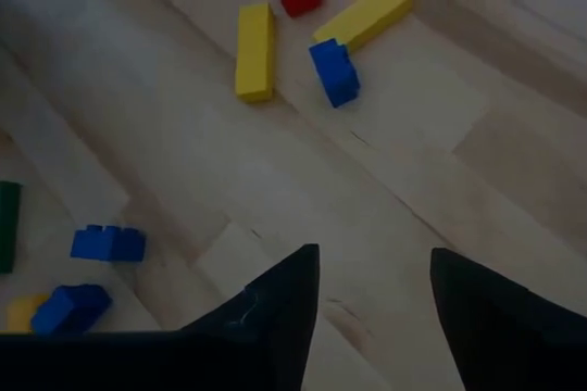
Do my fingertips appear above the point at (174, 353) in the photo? yes
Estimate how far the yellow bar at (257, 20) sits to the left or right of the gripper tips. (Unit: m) 0.080m to the left
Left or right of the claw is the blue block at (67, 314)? left
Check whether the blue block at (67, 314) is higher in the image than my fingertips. no
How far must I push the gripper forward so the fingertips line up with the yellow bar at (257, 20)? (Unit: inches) 8.0in
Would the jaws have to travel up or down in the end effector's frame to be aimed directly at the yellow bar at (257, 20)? up
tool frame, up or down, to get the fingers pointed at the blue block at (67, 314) down
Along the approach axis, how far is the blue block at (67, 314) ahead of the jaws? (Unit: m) 0.096m
